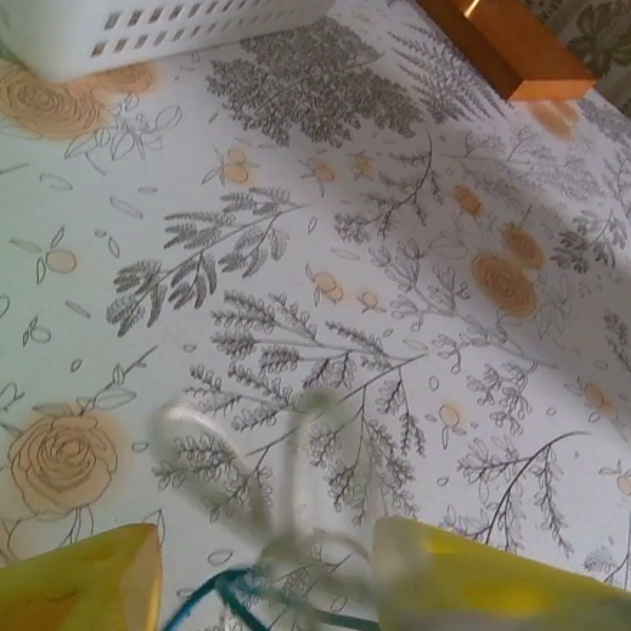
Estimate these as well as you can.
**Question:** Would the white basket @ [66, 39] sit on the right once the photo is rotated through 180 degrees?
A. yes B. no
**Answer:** A.

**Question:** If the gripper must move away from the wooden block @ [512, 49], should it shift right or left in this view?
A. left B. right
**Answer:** A.

